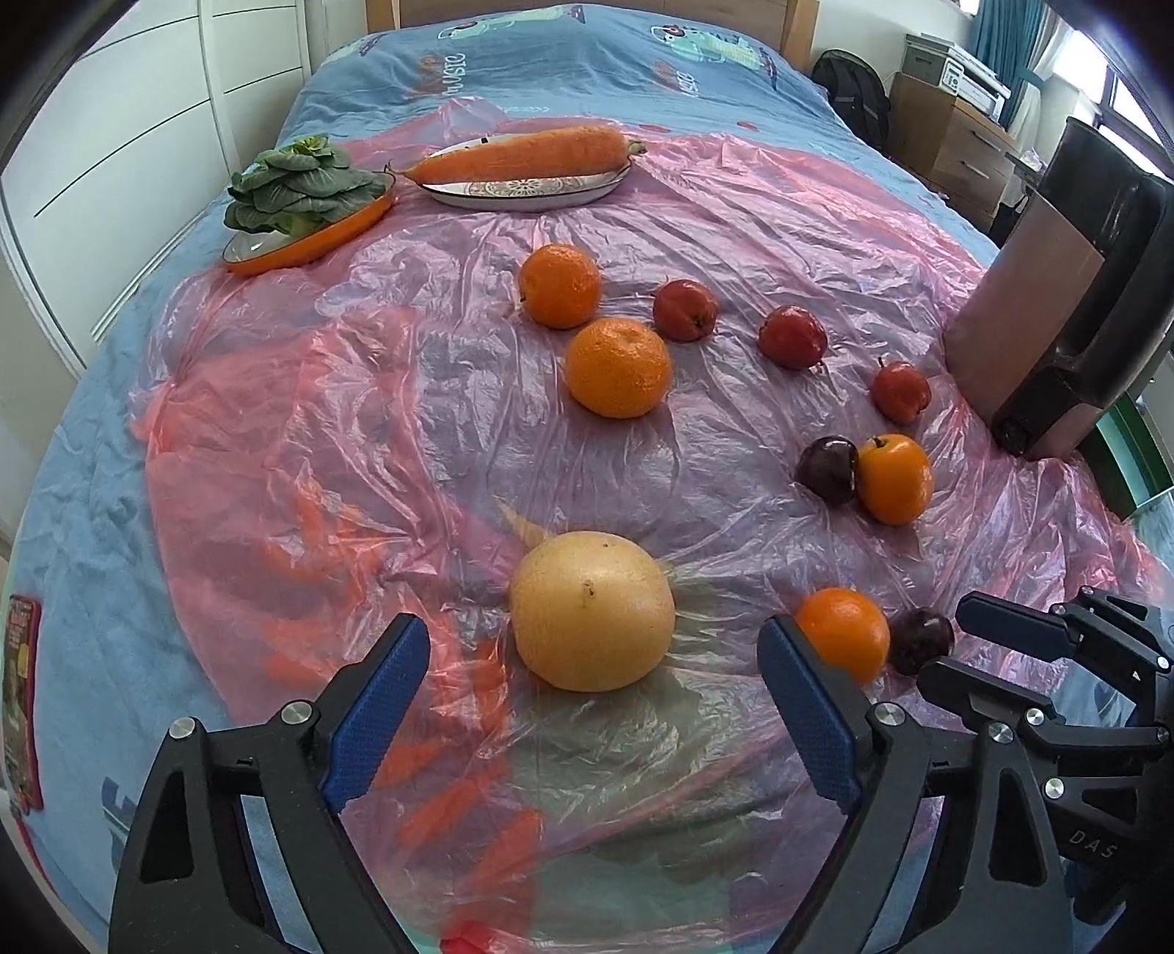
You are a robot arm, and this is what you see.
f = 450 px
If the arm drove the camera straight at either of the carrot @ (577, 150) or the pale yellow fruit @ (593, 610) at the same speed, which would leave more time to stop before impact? the carrot
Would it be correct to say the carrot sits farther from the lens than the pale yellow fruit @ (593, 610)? yes
